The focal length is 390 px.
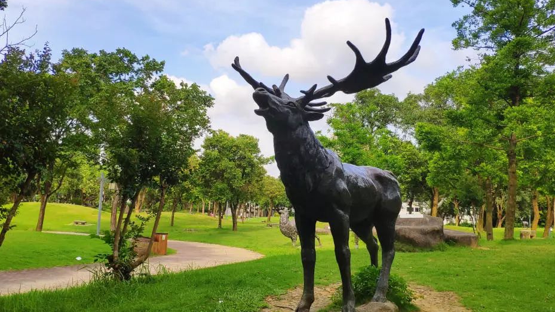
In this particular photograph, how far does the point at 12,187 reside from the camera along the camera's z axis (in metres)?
5.97

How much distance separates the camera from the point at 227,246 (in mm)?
22204

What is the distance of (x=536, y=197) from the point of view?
100ft

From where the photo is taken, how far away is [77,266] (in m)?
13.3

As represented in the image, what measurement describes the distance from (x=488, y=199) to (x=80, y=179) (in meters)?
47.7

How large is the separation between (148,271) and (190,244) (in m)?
14.1

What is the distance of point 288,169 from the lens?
15.3 ft

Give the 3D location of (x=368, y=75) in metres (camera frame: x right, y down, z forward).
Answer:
(1.18, -1.04, 5.08)

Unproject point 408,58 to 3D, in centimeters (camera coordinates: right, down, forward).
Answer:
(166, -123, 496)

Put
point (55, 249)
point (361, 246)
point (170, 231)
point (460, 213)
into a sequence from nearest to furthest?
point (55, 249)
point (361, 246)
point (170, 231)
point (460, 213)

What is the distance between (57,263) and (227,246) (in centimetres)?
999

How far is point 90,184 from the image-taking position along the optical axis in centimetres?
4445

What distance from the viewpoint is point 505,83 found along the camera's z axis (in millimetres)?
16373

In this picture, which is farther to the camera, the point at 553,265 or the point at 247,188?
the point at 247,188

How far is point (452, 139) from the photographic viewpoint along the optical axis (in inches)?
696

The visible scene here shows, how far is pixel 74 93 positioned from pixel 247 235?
2410cm

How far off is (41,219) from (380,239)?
23100mm

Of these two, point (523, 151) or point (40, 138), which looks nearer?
point (40, 138)

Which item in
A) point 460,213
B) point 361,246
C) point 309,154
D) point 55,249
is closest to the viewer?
point 309,154

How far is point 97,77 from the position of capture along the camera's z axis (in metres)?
21.4

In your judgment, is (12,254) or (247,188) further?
(247,188)

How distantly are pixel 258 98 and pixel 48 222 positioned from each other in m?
35.5

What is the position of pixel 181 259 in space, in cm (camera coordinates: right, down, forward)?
(-383, 412, 1556)
